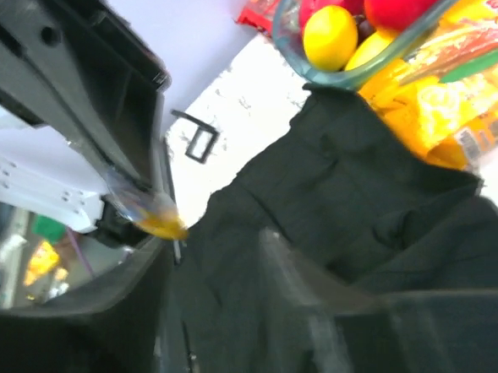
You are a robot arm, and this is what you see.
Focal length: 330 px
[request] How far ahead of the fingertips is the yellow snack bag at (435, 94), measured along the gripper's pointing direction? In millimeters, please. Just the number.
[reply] 182
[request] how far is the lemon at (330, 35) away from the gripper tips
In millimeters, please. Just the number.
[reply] 346
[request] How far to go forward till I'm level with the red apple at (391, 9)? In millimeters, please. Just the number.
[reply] 278
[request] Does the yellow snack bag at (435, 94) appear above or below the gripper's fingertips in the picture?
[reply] above
